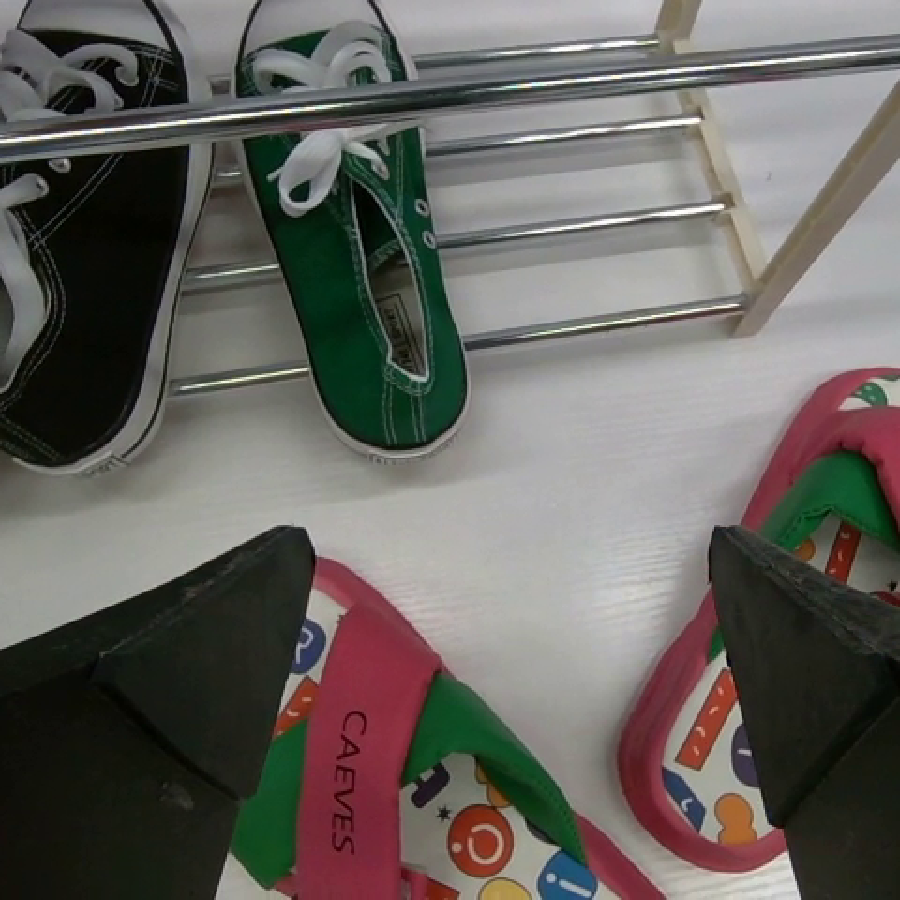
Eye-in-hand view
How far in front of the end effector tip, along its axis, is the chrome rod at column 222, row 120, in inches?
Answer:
Close to 4.3 inches.
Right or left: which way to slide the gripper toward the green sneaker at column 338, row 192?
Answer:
It's left for the green sneaker at column 338, row 192.
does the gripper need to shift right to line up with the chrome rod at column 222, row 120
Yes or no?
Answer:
No
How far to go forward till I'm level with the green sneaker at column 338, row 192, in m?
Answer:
Approximately 0.190 metres.
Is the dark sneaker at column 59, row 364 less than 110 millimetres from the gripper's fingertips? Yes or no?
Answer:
No
